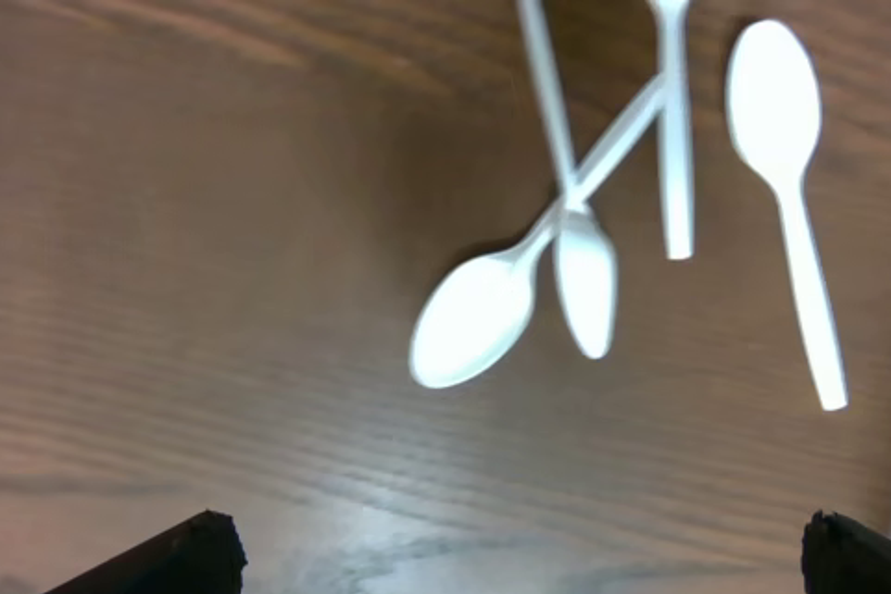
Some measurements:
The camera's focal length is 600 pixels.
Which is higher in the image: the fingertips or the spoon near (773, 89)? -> In the image, the spoon near (773, 89) appears higher than the fingertips.
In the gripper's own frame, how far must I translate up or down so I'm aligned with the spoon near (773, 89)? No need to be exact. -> The gripper should go 5 cm up.
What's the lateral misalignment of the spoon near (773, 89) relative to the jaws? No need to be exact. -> My estimate is 11 cm to the right.
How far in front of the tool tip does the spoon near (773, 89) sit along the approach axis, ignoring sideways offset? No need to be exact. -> 20 cm or so.
